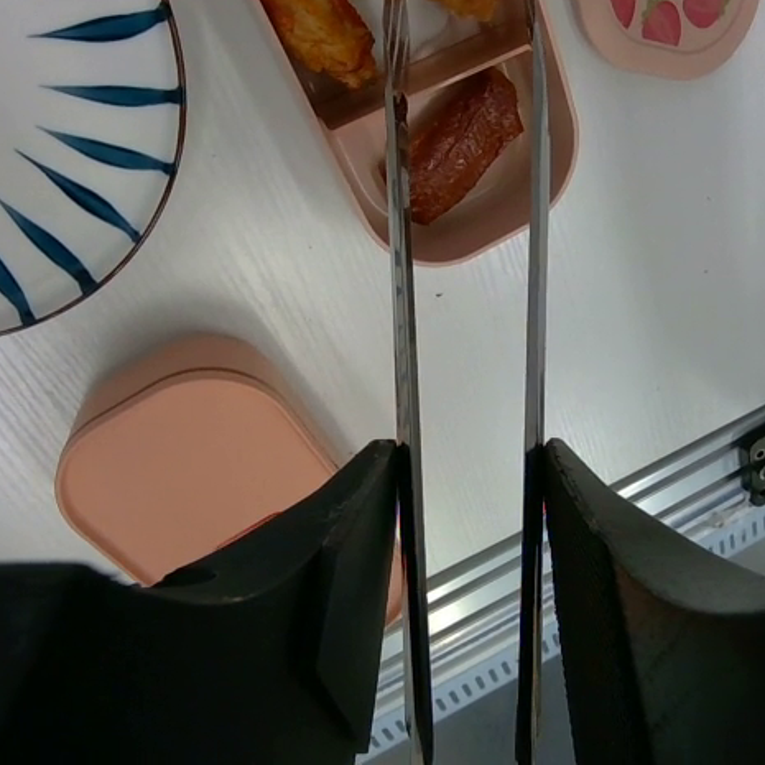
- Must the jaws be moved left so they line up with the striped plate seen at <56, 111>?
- yes
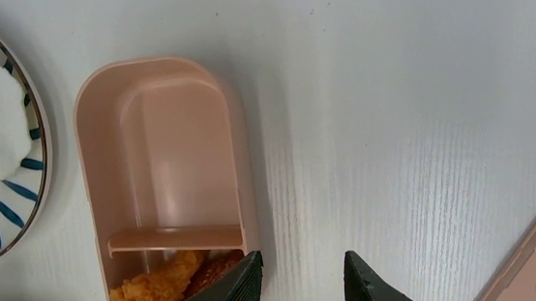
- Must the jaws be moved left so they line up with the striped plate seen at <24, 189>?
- yes
